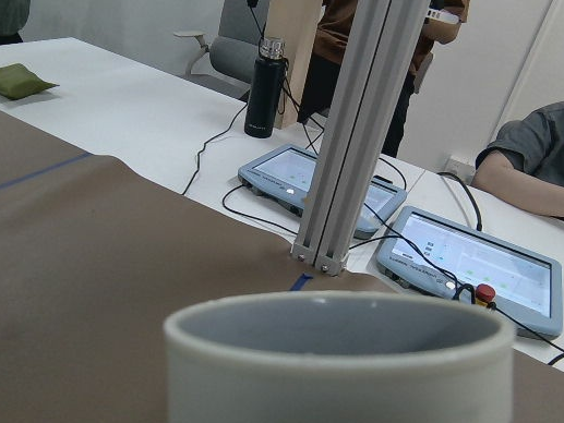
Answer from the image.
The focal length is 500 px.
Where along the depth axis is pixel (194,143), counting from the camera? around 113.8 centimeters
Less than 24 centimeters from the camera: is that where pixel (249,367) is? yes
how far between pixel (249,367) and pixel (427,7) around 45.3 centimeters
